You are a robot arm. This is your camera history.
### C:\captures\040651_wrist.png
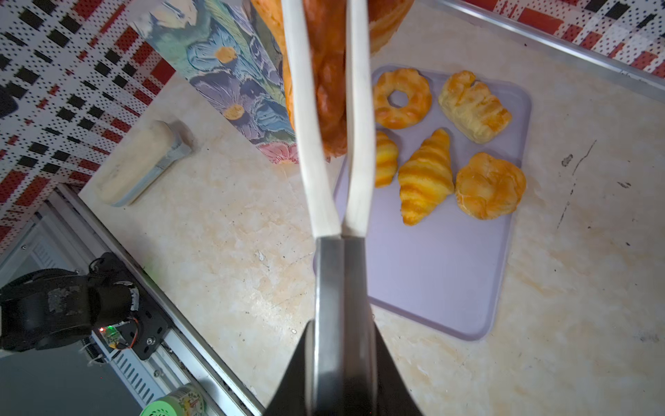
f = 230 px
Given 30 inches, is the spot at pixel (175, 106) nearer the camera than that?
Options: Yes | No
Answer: Yes
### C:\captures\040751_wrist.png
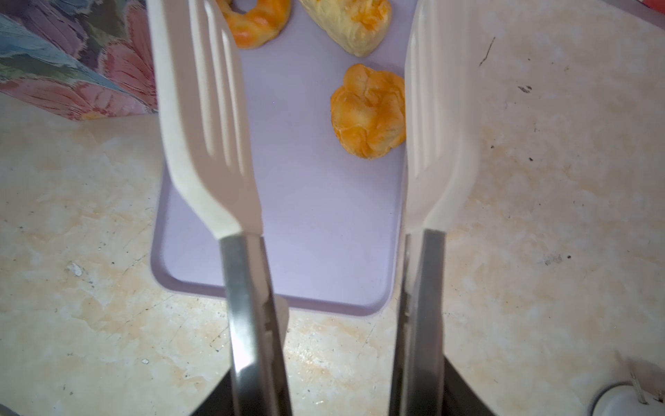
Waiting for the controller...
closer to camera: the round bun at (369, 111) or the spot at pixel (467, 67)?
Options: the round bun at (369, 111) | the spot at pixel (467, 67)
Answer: the spot at pixel (467, 67)
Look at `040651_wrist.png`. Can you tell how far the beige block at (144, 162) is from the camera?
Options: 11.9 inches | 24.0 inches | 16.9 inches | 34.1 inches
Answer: 16.9 inches
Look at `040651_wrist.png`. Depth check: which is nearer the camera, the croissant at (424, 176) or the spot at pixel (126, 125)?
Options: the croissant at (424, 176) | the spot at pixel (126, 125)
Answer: the croissant at (424, 176)
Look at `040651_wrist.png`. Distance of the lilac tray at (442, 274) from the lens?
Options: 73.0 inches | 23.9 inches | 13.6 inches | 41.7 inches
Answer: 13.6 inches
